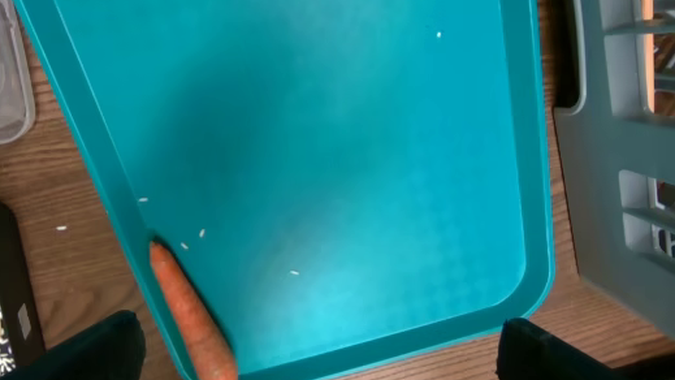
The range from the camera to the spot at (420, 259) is 329mm.
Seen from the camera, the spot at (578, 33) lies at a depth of 258mm.
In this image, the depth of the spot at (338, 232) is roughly 313mm.
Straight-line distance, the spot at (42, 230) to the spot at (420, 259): 276mm.
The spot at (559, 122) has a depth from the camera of 305mm.
